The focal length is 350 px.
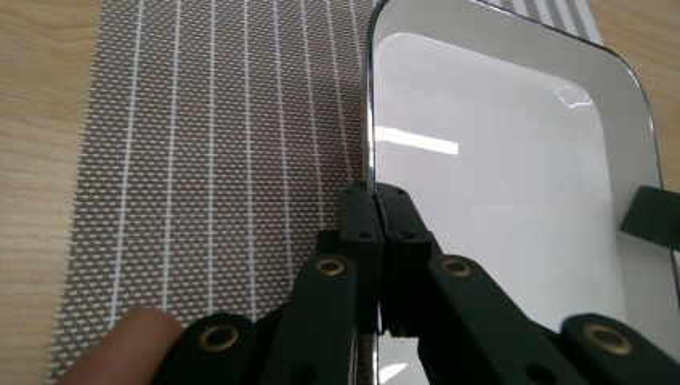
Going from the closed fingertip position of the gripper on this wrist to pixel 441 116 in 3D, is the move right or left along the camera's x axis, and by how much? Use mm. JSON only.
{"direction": "right", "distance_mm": 36}

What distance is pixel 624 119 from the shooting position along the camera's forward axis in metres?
0.17

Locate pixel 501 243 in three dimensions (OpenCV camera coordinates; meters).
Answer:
(0.068, 0.021, 0.147)

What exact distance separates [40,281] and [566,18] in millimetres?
317

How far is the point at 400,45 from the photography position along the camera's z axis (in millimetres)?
156

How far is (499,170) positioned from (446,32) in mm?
69

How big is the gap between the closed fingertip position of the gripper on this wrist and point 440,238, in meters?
0.03

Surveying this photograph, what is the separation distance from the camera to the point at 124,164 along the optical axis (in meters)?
0.11

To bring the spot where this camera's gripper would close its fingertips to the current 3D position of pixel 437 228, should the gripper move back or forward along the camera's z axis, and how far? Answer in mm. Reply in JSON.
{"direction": "forward", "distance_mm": 19}

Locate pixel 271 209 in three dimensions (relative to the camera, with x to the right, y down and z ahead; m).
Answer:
(-0.024, 0.006, 0.122)

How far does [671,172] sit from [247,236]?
0.27 meters

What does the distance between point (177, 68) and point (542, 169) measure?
6.59 inches

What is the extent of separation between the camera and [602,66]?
0.575ft

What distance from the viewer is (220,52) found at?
0.13 metres

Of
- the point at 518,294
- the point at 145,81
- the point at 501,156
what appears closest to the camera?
the point at 145,81

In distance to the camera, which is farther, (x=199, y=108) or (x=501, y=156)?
(x=501, y=156)

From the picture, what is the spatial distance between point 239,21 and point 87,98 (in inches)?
2.52

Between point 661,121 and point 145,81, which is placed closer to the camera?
point 145,81

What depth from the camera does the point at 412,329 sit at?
7.9cm

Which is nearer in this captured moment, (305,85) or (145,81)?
(145,81)

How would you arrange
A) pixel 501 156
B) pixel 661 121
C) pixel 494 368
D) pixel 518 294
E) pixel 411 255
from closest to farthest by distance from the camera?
pixel 494 368
pixel 411 255
pixel 518 294
pixel 501 156
pixel 661 121

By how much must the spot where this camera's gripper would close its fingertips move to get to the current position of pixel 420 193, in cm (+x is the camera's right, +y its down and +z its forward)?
(2.2, -0.7, 2.1)

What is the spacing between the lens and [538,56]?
175 mm

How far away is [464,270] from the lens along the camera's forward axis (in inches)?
2.76

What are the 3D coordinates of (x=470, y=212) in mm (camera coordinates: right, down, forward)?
(54, 8, 144)

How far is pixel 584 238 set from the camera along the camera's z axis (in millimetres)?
166

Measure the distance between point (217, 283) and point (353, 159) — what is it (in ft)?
0.22
